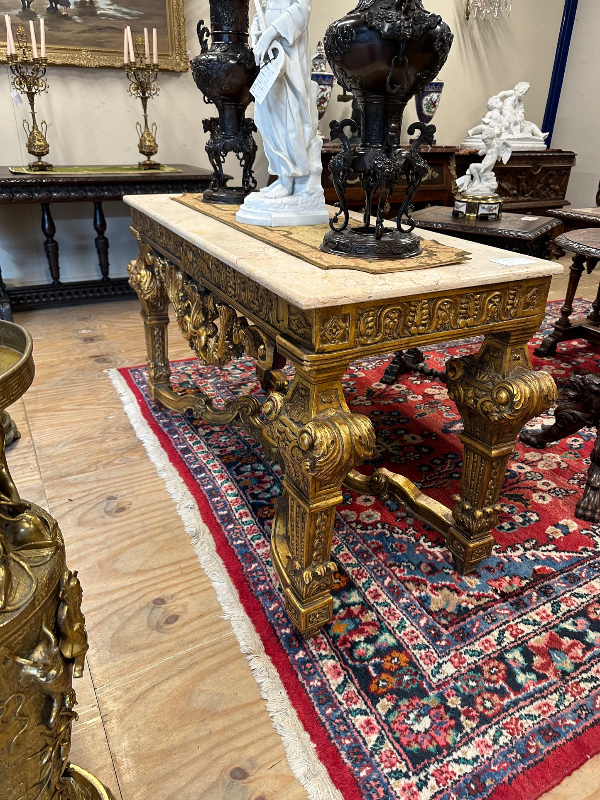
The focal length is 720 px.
The depth of the white bisque figurine at [509, 121] is 3.64 m.
The Euclidean distance from the candelabra with white candle at [30, 85] to the white bisque figurine at [509, 121] measures 2.32 m.
Along the camera's viewing axis, the candelabra with white candle at [30, 85] is 2.55 m out.
The distance between the lens and the blue and white porcelain vase at [322, 81] is 2.96 m.
The depth at the spot at pixel [388, 45] is 1.28 m.
The range from the camera to the spot at pixel [292, 151] is 1.58 m.
Looking through the camera, the spot at pixel [285, 649] is about 1.41 m away.
From the viewpoint of this photo, the spot at pixel [540, 454] is 1.97 m away.
